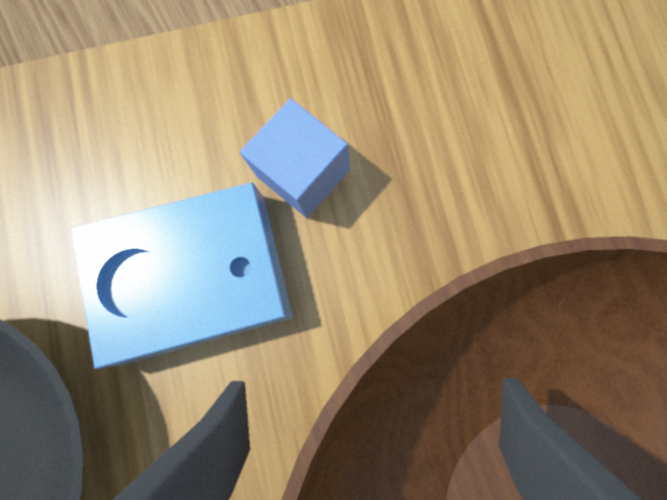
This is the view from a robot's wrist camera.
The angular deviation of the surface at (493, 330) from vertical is 42°.
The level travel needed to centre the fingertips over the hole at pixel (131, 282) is 3.8 inches.
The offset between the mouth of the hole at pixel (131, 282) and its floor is 0.2 inches.
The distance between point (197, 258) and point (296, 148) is 2.1 inches.
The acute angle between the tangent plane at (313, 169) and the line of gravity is 90°.
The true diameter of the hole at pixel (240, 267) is 0.3 inches.
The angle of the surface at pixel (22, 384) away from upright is 64°.
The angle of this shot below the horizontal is 79°.
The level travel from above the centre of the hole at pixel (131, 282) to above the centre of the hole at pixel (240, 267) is 1.5 inches.
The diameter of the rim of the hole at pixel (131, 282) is 1.0 inches.
